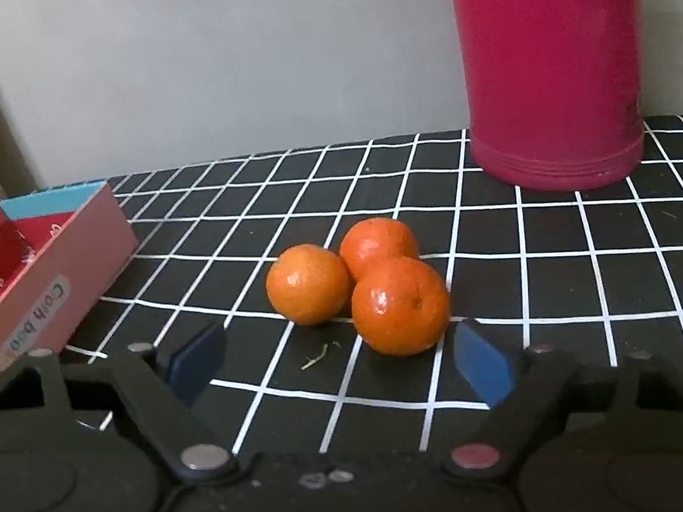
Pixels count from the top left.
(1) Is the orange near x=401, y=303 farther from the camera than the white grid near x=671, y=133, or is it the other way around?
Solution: the white grid
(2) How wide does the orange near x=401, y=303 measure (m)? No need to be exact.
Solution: 0.04 m
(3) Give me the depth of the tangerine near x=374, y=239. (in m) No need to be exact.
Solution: 0.22 m
